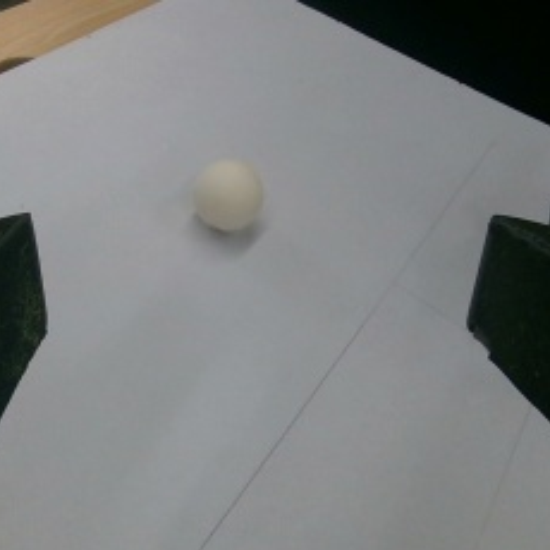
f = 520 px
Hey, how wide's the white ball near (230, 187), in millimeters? About 37 millimeters.
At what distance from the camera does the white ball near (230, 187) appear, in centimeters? 27.8 centimeters or so.
